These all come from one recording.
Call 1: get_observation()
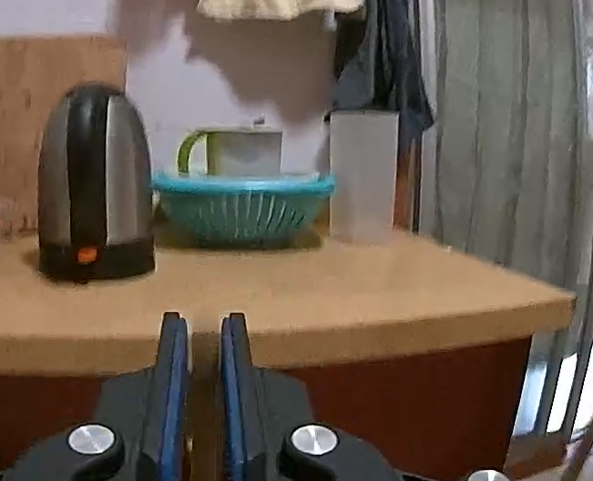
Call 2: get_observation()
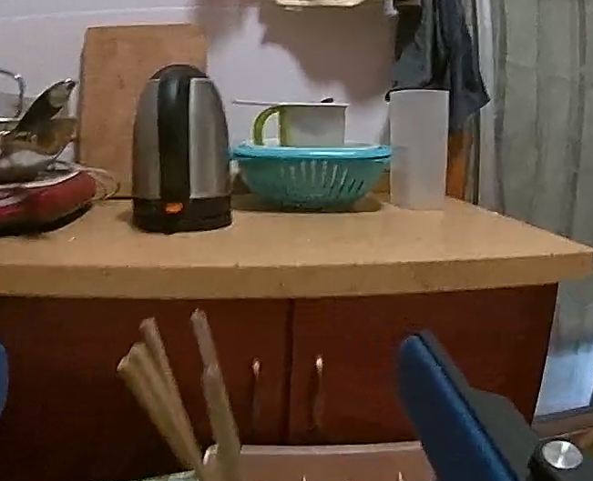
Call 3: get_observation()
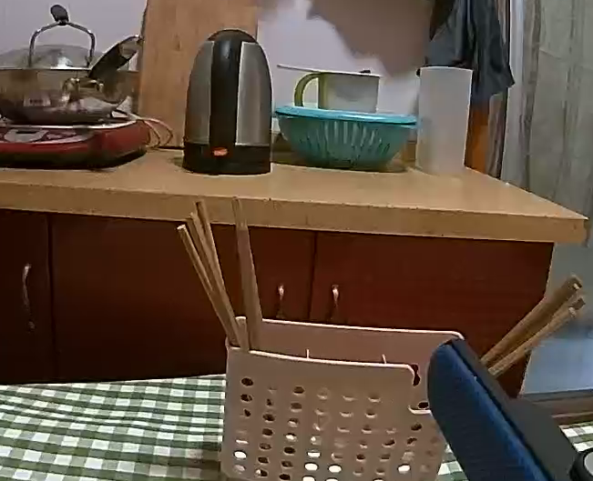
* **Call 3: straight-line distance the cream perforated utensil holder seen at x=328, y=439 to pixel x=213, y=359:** 41 cm.
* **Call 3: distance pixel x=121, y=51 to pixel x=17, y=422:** 50 cm.
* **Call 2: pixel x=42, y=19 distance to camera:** 103 cm.
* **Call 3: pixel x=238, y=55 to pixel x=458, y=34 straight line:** 58 cm.
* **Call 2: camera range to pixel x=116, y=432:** 64 cm.
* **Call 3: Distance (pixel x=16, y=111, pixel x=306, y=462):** 77 cm.
